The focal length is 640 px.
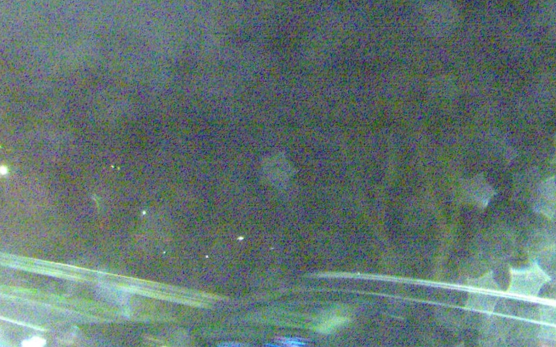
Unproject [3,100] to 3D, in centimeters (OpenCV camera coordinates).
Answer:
(-1334, -330, 3346)

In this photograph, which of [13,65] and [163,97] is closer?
[13,65]

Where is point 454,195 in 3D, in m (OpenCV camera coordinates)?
(4.00, 0.47, 14.40)

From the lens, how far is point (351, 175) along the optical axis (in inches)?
548

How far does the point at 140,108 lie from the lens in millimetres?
41269

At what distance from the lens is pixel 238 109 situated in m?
21.4

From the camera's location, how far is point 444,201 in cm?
1356

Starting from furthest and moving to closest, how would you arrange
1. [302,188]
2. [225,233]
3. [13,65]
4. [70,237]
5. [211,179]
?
[13,65], [70,237], [211,179], [225,233], [302,188]

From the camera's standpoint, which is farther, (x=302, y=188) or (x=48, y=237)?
(x=48, y=237)

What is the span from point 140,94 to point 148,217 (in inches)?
629

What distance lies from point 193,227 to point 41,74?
1651cm

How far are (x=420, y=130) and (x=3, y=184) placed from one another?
2542 cm

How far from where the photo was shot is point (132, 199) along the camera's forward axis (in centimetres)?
1920

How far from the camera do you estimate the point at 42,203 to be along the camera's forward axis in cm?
2074

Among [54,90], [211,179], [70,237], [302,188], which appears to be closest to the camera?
[302,188]

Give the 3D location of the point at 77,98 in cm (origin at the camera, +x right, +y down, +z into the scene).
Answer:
(-1120, -396, 3821)

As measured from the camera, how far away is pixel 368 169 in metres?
15.8

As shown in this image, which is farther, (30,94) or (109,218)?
(30,94)

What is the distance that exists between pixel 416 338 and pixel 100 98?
34.8 m

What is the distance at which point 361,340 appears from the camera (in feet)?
9.90

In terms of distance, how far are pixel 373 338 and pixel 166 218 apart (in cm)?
1789

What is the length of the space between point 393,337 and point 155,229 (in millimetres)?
17914

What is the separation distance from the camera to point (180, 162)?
730 inches
